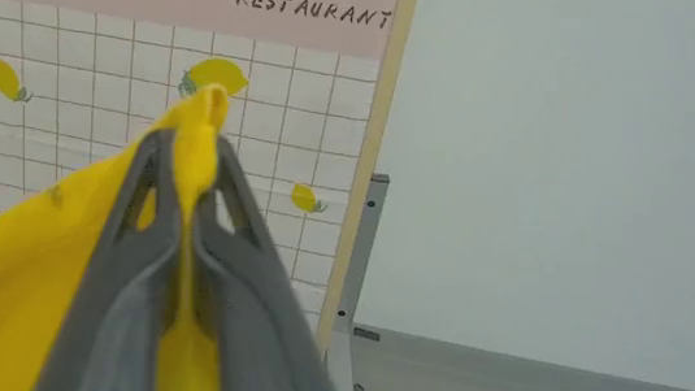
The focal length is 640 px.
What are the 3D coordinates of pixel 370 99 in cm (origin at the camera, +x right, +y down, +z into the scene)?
(2.7, -10.9, 76.6)

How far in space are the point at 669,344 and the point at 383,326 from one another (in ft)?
1.369

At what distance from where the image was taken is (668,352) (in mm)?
1185

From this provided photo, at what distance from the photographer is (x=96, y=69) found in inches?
29.33

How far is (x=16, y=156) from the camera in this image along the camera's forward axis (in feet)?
2.651

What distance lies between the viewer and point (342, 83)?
29.80 inches

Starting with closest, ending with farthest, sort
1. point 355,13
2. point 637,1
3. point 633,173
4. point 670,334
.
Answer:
point 355,13
point 637,1
point 633,173
point 670,334

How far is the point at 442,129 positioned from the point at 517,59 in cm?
13.7

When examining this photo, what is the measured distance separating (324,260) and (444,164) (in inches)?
9.96

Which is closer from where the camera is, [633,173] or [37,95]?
[37,95]

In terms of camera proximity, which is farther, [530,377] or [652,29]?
[530,377]

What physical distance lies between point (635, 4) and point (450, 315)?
21.25 inches

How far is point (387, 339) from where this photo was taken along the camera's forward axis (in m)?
1.190

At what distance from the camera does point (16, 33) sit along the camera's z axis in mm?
717

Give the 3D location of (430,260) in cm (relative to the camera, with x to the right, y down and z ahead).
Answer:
(12.1, 9.7, 110.5)

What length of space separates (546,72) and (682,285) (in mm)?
398

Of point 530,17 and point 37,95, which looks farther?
point 530,17

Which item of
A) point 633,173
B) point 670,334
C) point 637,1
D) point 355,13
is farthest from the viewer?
point 670,334

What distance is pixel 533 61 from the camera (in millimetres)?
935

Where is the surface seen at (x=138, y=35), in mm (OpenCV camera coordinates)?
(-240, -185, 723)

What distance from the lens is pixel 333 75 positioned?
0.752 m

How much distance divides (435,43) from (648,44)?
0.256 metres

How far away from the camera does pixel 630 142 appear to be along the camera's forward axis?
3.272ft
